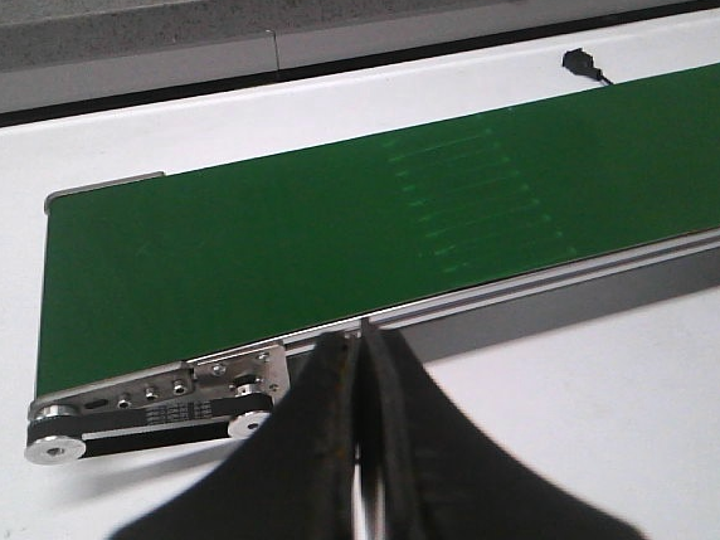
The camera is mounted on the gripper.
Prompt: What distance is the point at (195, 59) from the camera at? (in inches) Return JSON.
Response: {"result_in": 22.7}

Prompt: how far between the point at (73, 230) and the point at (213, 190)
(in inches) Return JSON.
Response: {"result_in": 3.6}

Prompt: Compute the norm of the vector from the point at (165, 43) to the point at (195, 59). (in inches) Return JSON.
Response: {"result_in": 1.3}

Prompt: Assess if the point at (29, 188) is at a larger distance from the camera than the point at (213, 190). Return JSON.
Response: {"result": true}

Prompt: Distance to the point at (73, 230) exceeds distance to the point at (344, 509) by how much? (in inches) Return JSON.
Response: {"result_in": 13.1}

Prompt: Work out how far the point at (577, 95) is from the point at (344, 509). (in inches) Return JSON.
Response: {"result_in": 18.7}

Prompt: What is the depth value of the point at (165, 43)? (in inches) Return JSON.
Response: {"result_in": 21.8}

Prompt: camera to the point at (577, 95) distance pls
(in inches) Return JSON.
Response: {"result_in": 18.8}

